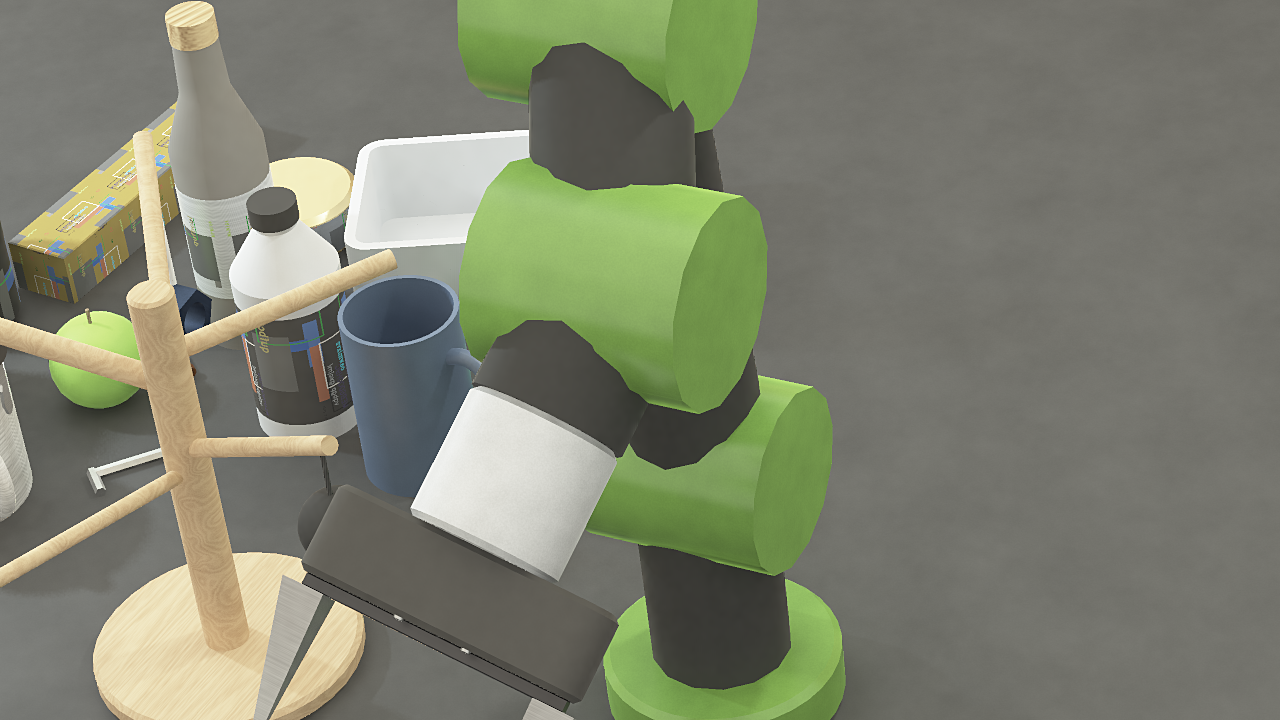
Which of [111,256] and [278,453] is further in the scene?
[111,256]

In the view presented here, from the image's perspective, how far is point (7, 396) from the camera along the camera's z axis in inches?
77.93

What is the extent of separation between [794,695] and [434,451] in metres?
0.32

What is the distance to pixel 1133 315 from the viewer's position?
2239 mm

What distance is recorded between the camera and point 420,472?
2156 millimetres

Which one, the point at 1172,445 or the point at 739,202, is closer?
the point at 739,202

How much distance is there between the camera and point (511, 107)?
250.7 centimetres

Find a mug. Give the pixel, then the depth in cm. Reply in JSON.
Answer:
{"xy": [404, 374], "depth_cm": 211.3}

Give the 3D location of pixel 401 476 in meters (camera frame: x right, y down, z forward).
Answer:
(-0.142, 0.069, 2.160)

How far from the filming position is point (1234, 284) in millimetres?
2254

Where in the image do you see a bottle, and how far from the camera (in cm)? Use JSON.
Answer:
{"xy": [301, 340], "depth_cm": 217.5}

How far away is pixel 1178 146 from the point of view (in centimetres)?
238.4

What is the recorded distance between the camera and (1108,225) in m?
2.32

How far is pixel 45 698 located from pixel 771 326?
51.6 centimetres

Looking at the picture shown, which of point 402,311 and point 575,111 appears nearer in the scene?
point 575,111

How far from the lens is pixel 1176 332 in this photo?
7.286 ft

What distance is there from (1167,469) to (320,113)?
0.71 m

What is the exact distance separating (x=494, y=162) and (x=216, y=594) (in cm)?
45.9

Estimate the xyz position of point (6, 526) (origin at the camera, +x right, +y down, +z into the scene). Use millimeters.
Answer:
(-381, 100, 2186)
